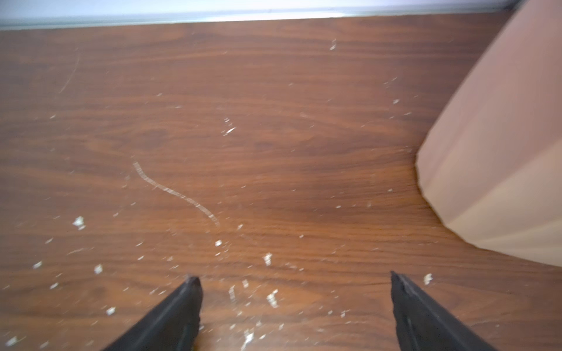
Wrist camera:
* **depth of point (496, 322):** 18.1 cm
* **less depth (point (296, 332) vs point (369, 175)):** point (296, 332)
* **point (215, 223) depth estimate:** 22.6 cm
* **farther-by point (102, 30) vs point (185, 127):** 8.1 cm
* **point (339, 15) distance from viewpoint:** 32.5 cm
